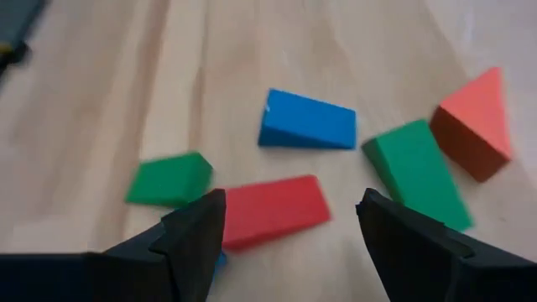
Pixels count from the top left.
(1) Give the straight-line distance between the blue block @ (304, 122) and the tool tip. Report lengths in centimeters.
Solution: roughly 7.1 centimetres
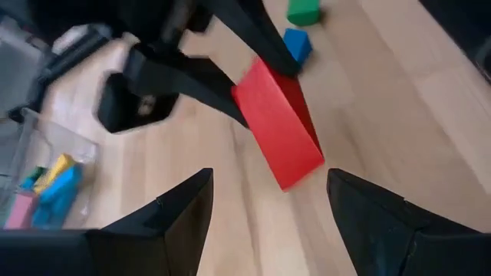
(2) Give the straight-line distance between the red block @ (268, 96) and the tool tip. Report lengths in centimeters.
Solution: roughly 4.3 centimetres
